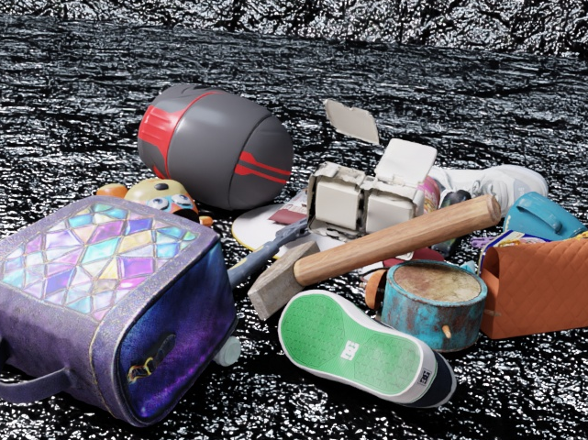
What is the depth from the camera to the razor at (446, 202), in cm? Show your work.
Edge pixels: (464, 190), (445, 258)
Real size across the view ≈ 10.4 cm
Size in pixels = √((464 - 445)² + (258 - 190)²) = 71 px
Focal length ≈ 840 px
Depth = focal length × real size / size in pixels = 840 × 10.4 / 71 = 123.0 cm
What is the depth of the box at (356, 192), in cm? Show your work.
Edge pixels: (339, 102), (340, 239)
Real size across the view ≈ 16.8 cm
Size in pixels = √((340 - 339)² + (239 - 102)²) = 137 px
Depth = focal length × real size / size in pixels = 840 × 16.8 / 137 = 103.0 cm
